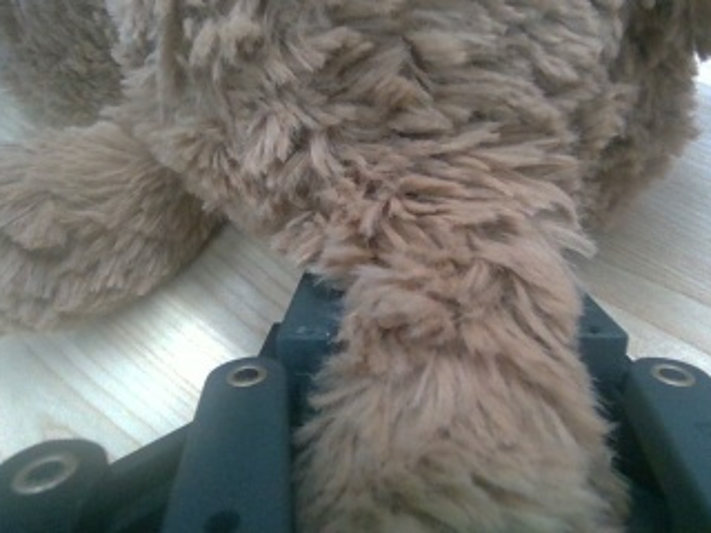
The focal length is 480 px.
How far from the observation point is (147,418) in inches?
5.28

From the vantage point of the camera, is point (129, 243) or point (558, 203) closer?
point (558, 203)

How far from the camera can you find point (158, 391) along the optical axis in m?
0.14

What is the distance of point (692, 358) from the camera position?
117 millimetres

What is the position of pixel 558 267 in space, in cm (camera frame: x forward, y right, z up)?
(7.2, 3.1, 0.0)

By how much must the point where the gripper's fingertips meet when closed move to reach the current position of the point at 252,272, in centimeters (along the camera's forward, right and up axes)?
(3.9, -4.8, 0.5)

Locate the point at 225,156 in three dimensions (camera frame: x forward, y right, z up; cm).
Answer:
(8.9, -2.3, 2.0)

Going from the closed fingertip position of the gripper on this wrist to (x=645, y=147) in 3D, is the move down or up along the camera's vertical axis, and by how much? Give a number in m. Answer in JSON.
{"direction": "up", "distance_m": 0.031}

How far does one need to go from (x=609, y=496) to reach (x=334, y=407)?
0.125 ft

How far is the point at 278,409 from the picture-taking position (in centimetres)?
6.3

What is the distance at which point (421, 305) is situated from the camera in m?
0.07

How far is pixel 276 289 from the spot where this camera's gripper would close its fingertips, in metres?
0.05

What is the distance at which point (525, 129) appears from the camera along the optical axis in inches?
2.98

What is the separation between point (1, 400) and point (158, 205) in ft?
0.24

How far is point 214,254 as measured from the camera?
0.16m

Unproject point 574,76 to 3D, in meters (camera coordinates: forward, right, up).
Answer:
(0.073, 0.034, 0.030)

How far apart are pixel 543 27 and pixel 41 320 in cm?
14.5

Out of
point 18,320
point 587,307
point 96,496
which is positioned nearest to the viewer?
point 96,496

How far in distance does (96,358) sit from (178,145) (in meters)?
0.09

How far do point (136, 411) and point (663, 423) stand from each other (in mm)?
127

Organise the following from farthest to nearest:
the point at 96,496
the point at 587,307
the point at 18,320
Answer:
the point at 18,320, the point at 587,307, the point at 96,496

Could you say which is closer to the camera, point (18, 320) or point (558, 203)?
point (558, 203)

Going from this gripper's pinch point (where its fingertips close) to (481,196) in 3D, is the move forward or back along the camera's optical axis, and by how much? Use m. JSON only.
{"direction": "back", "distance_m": 0.038}

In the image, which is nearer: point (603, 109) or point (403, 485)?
point (403, 485)

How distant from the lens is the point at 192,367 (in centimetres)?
14.0

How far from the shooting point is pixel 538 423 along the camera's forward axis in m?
0.06

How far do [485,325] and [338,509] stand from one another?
0.101 feet
